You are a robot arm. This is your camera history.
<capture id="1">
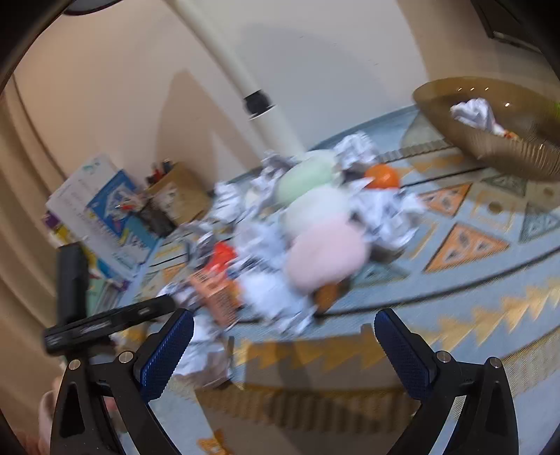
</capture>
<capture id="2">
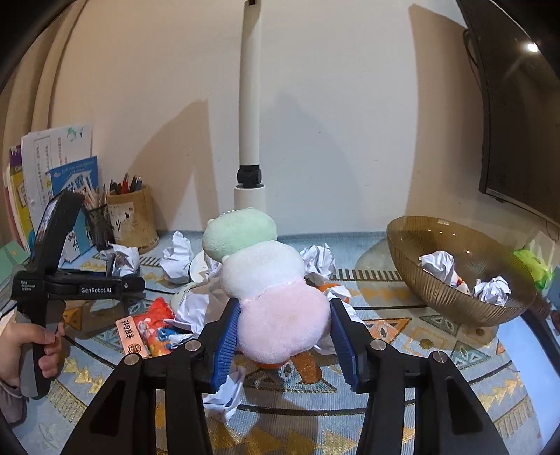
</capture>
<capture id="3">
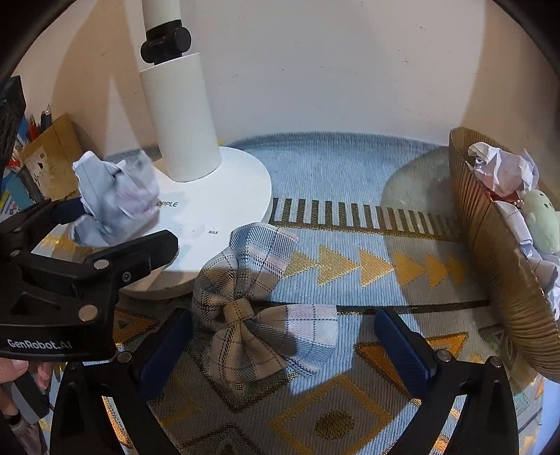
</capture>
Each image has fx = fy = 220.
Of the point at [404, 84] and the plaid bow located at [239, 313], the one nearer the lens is the plaid bow located at [239, 313].
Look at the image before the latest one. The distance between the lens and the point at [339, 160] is twelve inches.
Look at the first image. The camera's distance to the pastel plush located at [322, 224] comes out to five inches.
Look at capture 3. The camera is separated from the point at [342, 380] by three inches.
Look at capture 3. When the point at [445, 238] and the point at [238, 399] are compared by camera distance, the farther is the point at [445, 238].
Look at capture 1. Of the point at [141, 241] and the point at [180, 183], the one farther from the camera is the point at [141, 241].
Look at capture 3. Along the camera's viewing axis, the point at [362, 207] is six inches out.
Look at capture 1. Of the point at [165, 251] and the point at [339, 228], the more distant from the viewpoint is the point at [165, 251].
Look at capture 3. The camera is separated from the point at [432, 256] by five inches.
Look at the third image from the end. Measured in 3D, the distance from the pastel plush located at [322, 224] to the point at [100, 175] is twenty-one inches.
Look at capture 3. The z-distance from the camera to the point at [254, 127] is eight inches.
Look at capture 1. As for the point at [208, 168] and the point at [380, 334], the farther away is the point at [208, 168].
